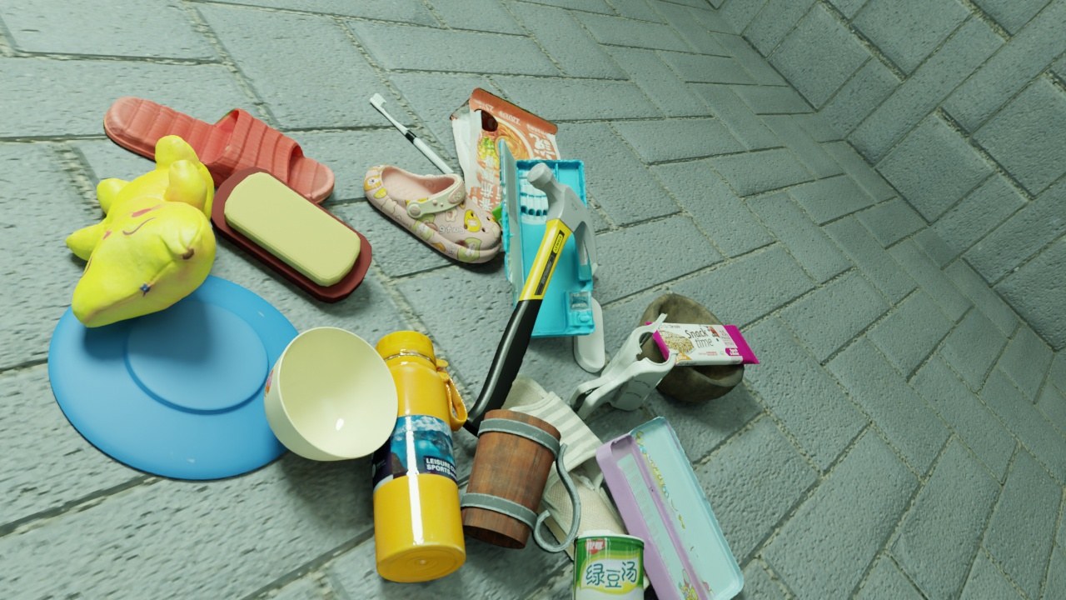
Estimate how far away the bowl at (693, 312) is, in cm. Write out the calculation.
Edge pixels: (661, 295), (715, 399)
Physical size parallel to the image plane ≈ 16.5 cm
Size in the image = sqrt((715 - 661)^2 + (399 - 295)^2) = 117 px
Focal length ≈ 760 px
Distance = focal length * physical size / size in the image = 760 * 16.5 / 117 = 107.2 cm
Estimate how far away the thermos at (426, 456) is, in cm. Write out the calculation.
Edge pixels: (421, 332), (418, 582)
Physical size parallel to the image plane ≈ 23.5 cm
Size in the image = sqrt((421 - 418)^2 + (582 - 332)^2) = 250 px
Distance = focal length * physical size / size in the image = 760 * 23.5 / 250 = 71.4 cm
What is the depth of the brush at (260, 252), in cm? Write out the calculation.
Edge pixels: (217, 188), (361, 283)
Physical size parallel to the image plane ≈ 18.1 cm
Size in the image = sqrt((361 - 217)^2 + (283 - 188)^2) = 173 px
Distance = focal length * physical size / size in the image = 760 * 18.1 / 173 = 79.5 cm
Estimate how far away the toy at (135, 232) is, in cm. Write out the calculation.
Edge pixels: (161, 138), (161, 310)
Physical size parallel to the image plane ≈ 15.3 cm
Size in the image = 310 - 138 = 172 px
Distance = focal length * physical size / size in the image = 760 * 15.3 / 172 = 67.6 cm
